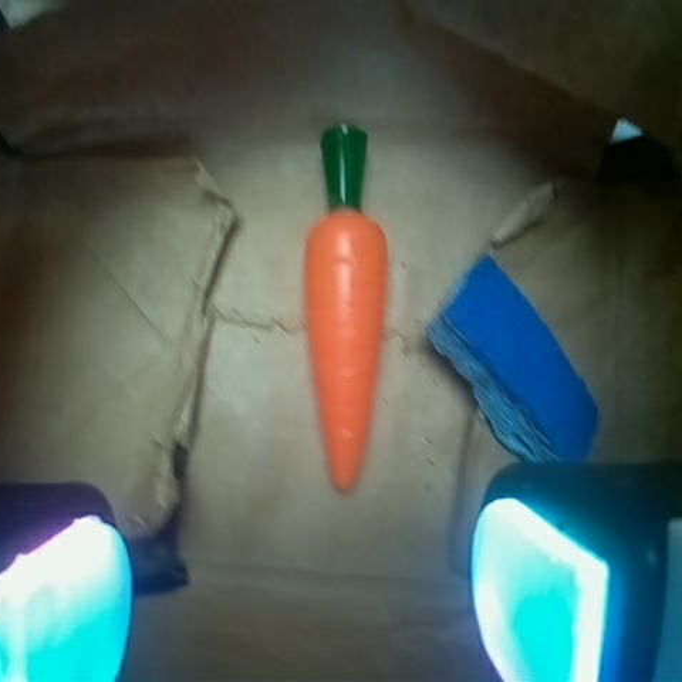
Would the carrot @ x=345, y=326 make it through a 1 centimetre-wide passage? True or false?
False.
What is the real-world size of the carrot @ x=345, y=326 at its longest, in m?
Approx. 0.130 metres.
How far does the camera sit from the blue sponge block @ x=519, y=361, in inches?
Approx. 5.8 inches.
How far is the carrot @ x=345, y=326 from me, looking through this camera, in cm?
Approx. 15.8 centimetres.
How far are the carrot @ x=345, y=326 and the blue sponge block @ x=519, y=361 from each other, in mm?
Approx. 56 millimetres.
